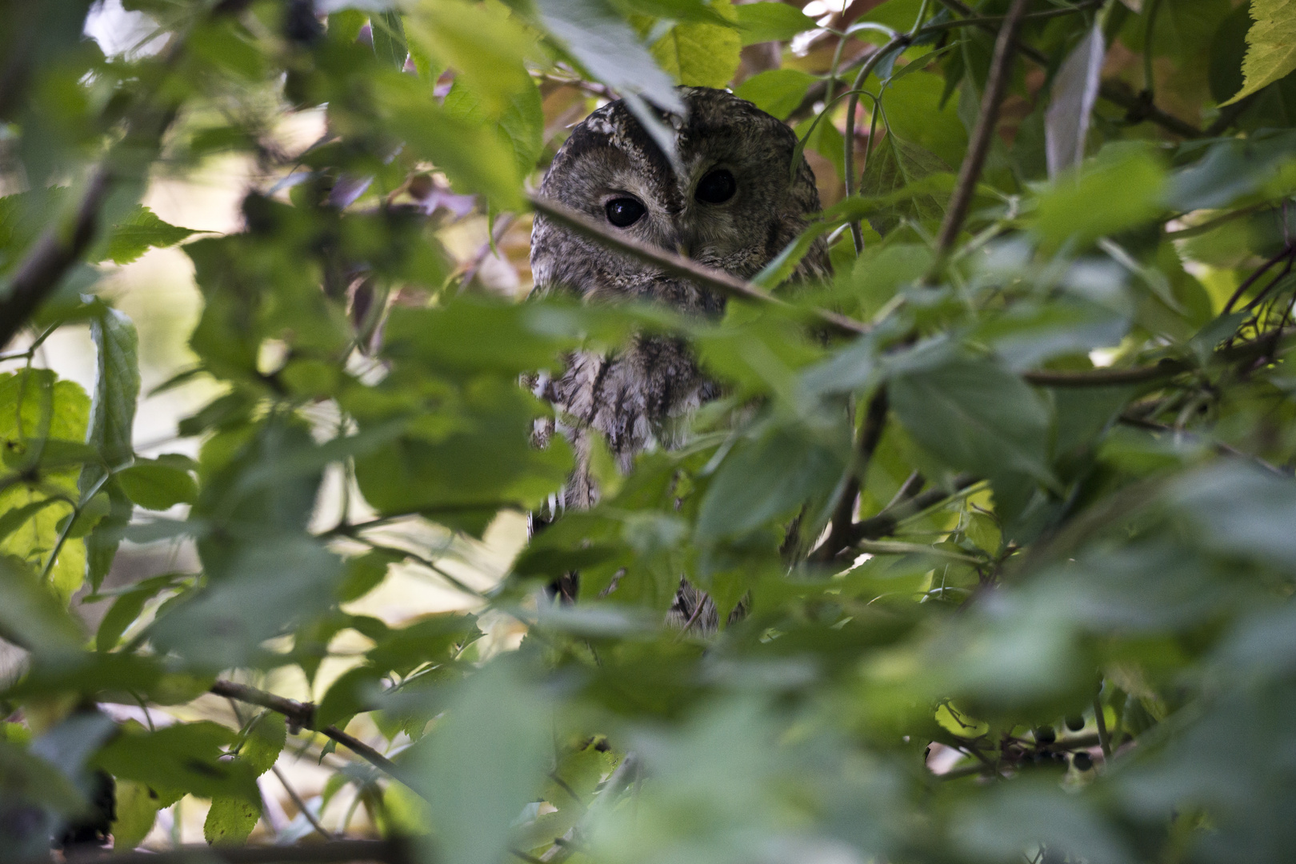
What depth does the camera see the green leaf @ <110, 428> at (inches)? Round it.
23 inches
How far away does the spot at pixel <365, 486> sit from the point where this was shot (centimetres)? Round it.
41 centimetres
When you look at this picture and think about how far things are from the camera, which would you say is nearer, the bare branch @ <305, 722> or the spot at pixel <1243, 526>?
the spot at pixel <1243, 526>
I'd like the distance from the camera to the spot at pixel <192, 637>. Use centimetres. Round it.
33 centimetres
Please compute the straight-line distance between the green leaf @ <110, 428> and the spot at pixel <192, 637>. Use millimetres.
284 millimetres
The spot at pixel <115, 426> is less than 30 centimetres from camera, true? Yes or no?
no
